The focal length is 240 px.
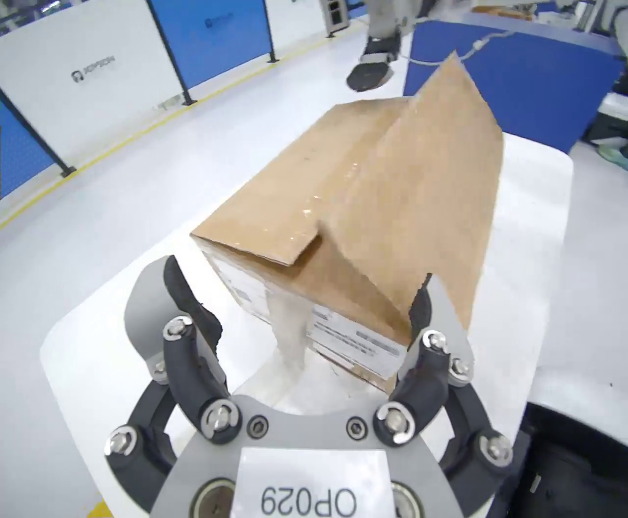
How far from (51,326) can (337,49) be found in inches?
174.94

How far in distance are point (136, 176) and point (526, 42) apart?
2350mm

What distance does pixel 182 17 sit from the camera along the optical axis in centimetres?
213.1

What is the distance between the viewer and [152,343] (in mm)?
78

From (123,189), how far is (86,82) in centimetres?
111.6

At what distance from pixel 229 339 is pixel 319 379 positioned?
13.6 centimetres

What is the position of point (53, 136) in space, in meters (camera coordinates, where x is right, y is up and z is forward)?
(-2.139, 1.101, 1.811)

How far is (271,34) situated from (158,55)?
163.7cm

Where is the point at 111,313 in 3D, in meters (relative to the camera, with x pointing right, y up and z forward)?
(-0.314, -0.078, 0.370)

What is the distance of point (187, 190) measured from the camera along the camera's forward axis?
164.1 cm

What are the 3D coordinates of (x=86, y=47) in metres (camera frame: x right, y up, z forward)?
(-1.811, 1.807, 1.700)

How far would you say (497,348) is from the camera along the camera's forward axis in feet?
0.936

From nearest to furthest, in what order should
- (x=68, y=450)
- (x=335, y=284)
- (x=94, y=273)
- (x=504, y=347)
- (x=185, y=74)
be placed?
(x=335, y=284) < (x=504, y=347) < (x=68, y=450) < (x=94, y=273) < (x=185, y=74)

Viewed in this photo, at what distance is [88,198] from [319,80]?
2.563m

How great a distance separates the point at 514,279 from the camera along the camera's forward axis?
33.7cm

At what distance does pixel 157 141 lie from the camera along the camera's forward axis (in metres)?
2.131

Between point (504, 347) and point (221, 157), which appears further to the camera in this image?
point (221, 157)

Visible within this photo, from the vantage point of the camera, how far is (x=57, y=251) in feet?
4.644

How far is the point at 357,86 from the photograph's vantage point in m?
0.298

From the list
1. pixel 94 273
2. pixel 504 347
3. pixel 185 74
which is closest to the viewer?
pixel 504 347

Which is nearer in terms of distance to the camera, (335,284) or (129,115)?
(335,284)

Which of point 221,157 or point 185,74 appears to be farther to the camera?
point 185,74

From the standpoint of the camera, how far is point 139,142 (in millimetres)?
2142
